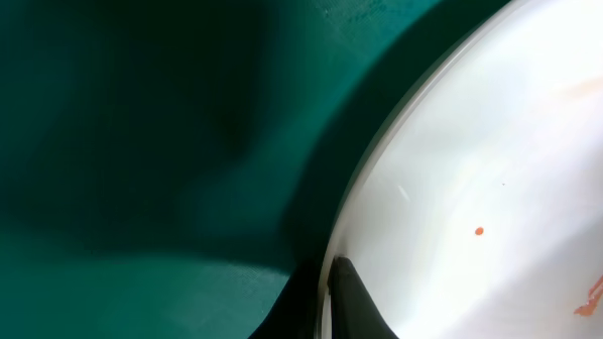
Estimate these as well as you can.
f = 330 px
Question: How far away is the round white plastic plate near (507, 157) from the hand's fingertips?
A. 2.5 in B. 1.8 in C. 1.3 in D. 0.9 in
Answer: A

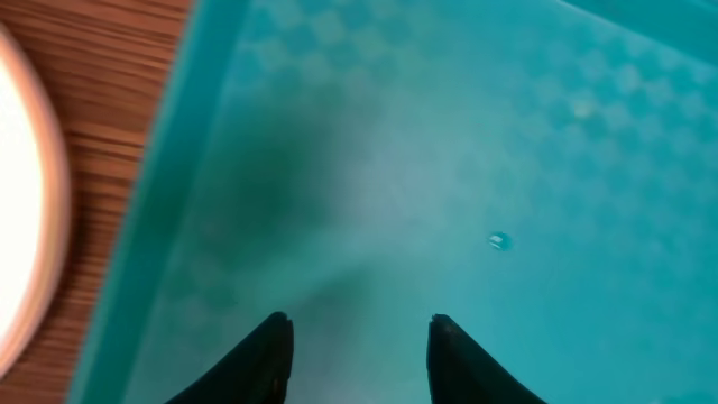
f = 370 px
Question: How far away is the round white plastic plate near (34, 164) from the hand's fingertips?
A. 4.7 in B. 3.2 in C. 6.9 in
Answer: A

